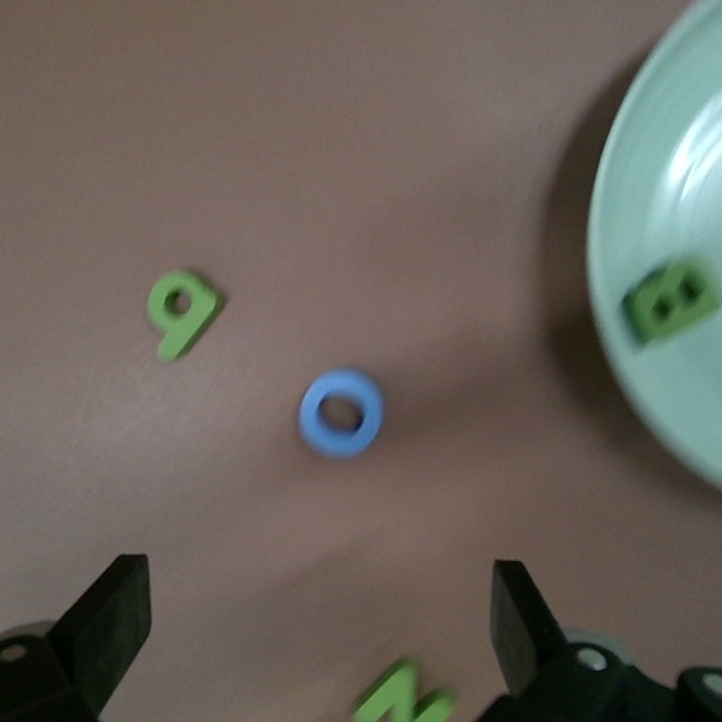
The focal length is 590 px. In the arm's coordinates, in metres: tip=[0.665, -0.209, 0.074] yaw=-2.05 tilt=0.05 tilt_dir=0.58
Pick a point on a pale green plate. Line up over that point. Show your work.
Pale green plate: at (716, 173)
Where the gripper would land: (342, 504)
Error right in the image ≈ 0.148 m
Error up in the image ≈ 0.131 m
Image right, in the arm's axes = (cos(yaw), sin(yaw)) = (cos(-2.05), sin(-2.05)) = (-0.461, -0.887)
Image up, in the arm's axes = (-sin(yaw), cos(yaw)) = (0.887, -0.461)
Move = error right × image right + error up × image up = 0.148 × (-0.461, -0.887) + 0.131 × (0.887, -0.461) = (0.048, -0.192) m
New position = tip + move = (0.665, -0.209) + (0.048, -0.192) = (0.713, -0.401) m
Length of the move = √(0.048² + (-0.192)²) = 0.198 m
Lined up before moving (within 0.02 m)? 0.198 ≥ 0.02, so no
